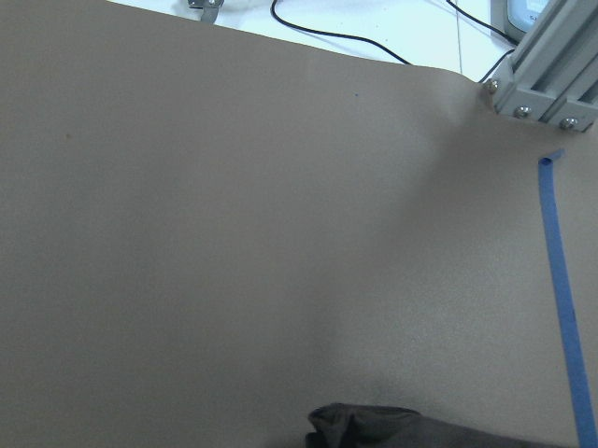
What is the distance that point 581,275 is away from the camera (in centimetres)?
24.1

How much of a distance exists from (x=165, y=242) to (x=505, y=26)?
20.04 inches

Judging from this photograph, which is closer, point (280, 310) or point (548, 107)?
point (280, 310)

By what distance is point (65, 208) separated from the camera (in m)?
0.216

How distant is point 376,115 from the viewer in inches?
11.00

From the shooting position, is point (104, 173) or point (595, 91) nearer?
point (104, 173)

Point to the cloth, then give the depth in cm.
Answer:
[374, 425], 18.7 cm

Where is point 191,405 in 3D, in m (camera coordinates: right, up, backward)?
(-0.045, -0.074, -0.180)

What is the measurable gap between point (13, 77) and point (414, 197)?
0.796ft

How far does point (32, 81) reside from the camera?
251 millimetres

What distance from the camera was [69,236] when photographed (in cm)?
20.9

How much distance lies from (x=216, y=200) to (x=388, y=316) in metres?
0.107

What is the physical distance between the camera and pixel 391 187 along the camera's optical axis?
25.2cm

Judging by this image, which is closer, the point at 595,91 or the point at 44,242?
the point at 44,242

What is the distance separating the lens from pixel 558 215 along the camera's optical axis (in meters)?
0.260

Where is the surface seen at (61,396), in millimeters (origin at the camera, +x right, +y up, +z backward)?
(-96, -69, -175)

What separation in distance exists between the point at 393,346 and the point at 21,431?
0.158 meters

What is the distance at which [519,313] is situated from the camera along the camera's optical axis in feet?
0.735
